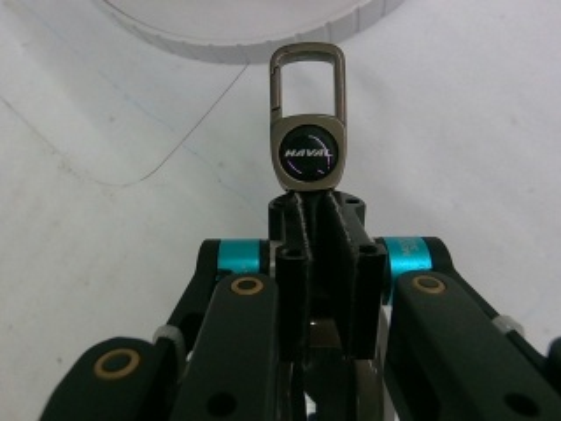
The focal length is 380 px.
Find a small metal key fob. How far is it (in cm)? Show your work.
Location: (307, 135)
Endpoints: (308, 42), (308, 190)
Apparent size = 190 − 42 = 148 px
Actual size ≈ 3.8 cm
Distance from the camera = focal length × actual size ÷ apparent size = 380 × 3.8 ÷ 148 = 9.8 cm
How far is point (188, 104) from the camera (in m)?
0.146
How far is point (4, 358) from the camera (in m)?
0.160
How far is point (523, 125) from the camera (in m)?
0.126
